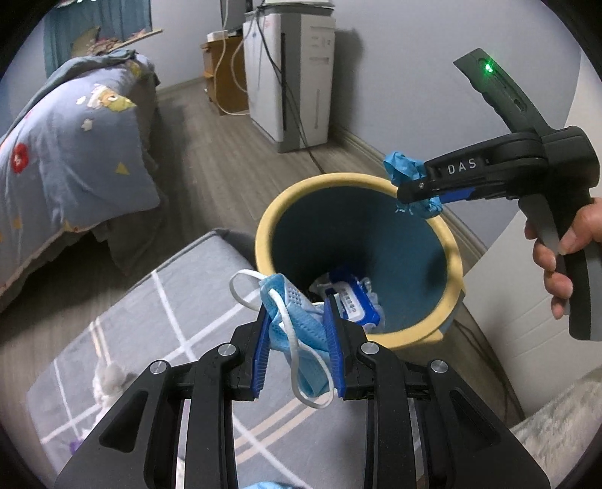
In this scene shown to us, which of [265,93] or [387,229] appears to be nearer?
[387,229]

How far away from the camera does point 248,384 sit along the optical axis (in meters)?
0.062

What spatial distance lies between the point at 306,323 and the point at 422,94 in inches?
27.25

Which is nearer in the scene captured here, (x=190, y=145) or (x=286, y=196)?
(x=286, y=196)

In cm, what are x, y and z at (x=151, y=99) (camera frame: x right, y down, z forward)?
(-101.0, -100.4, 107.6)

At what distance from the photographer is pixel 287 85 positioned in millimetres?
652

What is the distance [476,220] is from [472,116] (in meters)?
0.283

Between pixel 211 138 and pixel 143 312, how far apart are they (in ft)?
3.293

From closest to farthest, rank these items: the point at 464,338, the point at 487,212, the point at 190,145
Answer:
the point at 464,338 < the point at 487,212 < the point at 190,145

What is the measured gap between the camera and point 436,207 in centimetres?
19.9

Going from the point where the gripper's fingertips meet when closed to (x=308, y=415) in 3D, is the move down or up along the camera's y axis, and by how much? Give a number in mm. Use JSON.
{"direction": "down", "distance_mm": 121}

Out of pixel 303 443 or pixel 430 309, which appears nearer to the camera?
pixel 303 443

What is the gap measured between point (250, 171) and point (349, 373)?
815mm

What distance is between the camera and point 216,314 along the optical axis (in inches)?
9.34

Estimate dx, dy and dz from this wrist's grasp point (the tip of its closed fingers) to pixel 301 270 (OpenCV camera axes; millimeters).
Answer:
(0, 6, 300)

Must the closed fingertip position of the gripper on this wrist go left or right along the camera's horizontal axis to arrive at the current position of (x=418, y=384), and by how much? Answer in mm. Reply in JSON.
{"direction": "right", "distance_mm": 39}

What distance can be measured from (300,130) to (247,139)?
283 millimetres

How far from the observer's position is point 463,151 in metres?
0.102

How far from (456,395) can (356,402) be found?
0.554 ft

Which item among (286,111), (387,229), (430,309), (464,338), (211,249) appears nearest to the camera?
(430,309)

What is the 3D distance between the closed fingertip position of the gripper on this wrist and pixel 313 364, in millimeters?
34

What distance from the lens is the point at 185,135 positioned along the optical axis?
40.61 inches

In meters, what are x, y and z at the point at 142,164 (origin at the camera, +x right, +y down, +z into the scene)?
(-0.341, -0.180, 0.389)

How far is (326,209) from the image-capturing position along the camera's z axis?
1.189 feet

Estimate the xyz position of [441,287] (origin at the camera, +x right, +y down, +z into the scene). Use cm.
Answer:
(17.3, 4.7, 24.5)

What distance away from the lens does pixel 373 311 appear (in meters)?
0.404

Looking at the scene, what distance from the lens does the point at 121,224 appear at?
466 millimetres
